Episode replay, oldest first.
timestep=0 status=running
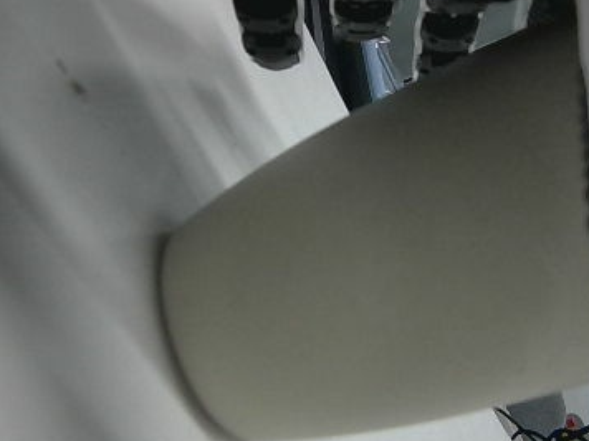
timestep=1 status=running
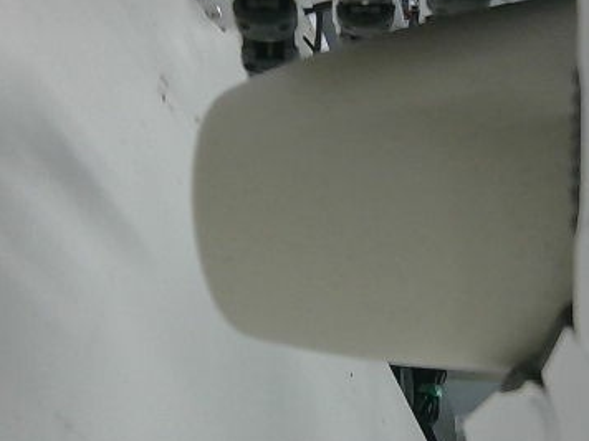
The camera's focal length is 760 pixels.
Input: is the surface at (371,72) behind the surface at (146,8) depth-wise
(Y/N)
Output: N.
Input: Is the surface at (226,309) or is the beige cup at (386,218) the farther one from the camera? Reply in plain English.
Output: The surface at (226,309) is farther.
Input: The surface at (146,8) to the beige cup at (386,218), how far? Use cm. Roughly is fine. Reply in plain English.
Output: Around 34 cm, point to point.
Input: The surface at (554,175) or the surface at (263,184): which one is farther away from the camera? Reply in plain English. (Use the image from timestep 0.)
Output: The surface at (263,184) is the farther one.
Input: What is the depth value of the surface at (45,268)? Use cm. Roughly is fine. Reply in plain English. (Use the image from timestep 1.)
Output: Around 29 cm.
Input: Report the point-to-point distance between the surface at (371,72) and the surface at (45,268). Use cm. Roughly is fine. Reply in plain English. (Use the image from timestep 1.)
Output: ~20 cm
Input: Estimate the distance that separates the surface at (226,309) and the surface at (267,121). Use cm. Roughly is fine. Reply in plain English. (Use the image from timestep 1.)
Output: Straight line: 3 cm.
